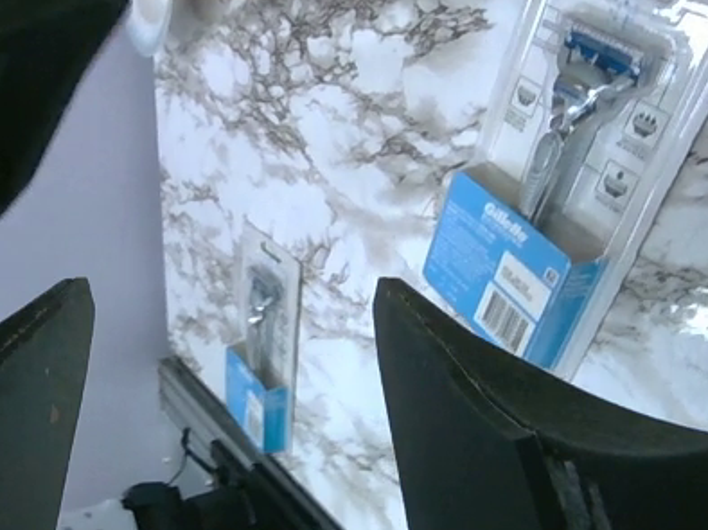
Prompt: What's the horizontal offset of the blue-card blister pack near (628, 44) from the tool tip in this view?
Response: Taken left-right from the claw, the blue-card blister pack near (628, 44) is located 156mm to the right.

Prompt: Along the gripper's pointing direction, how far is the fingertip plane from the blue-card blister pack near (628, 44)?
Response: In the pointing direction, the distance still to close between the jaws and the blue-card blister pack near (628, 44) is 148mm.

